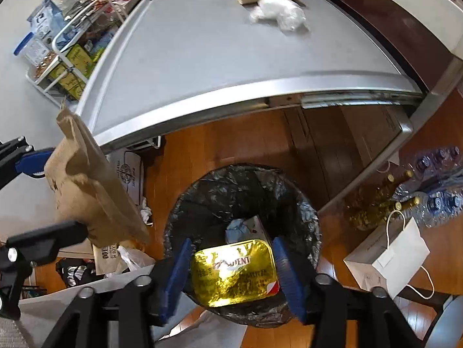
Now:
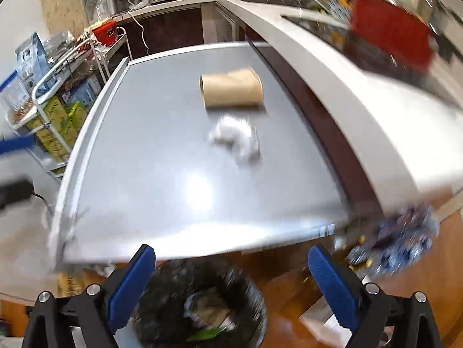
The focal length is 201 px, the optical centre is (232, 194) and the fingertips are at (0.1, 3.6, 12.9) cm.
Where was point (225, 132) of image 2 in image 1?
[268, 8]
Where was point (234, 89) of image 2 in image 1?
out of view
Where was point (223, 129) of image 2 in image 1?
[265, 5]
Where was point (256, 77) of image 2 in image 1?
out of view
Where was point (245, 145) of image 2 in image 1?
[291, 15]
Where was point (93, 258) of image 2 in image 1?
[121, 136]
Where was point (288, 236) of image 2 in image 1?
[352, 92]
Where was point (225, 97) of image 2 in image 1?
out of view
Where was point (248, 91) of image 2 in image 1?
out of view
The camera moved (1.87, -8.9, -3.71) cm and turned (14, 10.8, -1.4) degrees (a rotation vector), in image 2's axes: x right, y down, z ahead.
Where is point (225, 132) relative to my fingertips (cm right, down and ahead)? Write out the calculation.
In image 1: (268, 8)
Lens distortion: too large to triangulate
Depth by eye ≈ 24.0 cm
Right of the camera ≈ -0.9 cm
Down from the camera ≈ -7.6 cm
From the fingertips = (right, down, depth) − fingertips = (-0.9, -7.6, 24.0) − (0.1, 3.6, 12.9) = (-1.0, -11.2, 11.1) cm
Between the fingers? no
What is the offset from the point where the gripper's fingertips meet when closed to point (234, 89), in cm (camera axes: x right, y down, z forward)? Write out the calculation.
In image 1: out of view, so can't triangulate
Depth by eye ≈ 25.9 cm
Right of the camera ≈ 0.3 cm
Down from the camera ≈ -15.0 cm
From the fingertips = (right, down, depth) − fingertips = (0.3, -15.0, 25.9) − (0.1, 3.6, 12.9) = (0.2, -18.6, 13.0) cm
Between the fingers? no
